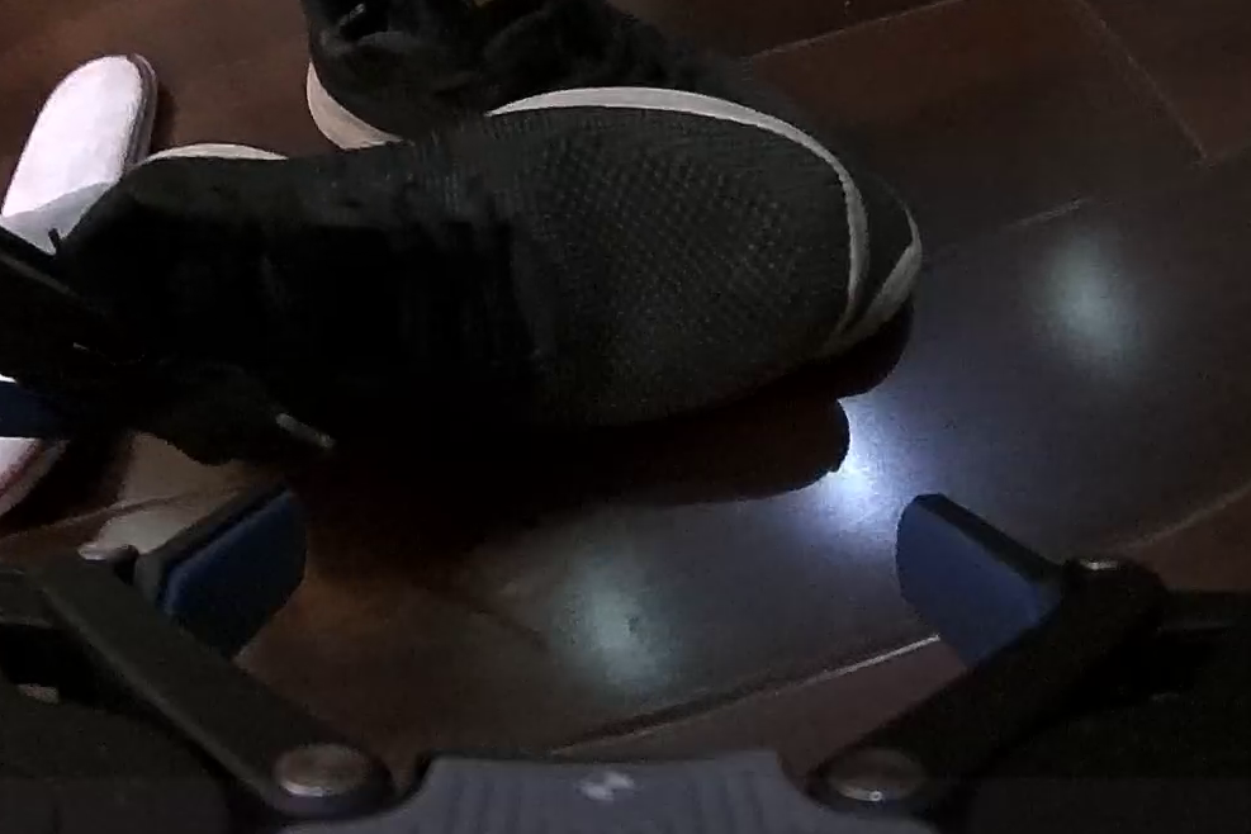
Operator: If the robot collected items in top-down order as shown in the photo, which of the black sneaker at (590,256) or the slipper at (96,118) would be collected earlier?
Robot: the slipper
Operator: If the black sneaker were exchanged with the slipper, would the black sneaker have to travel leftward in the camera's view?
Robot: yes
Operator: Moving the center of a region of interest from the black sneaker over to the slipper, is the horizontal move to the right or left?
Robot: left
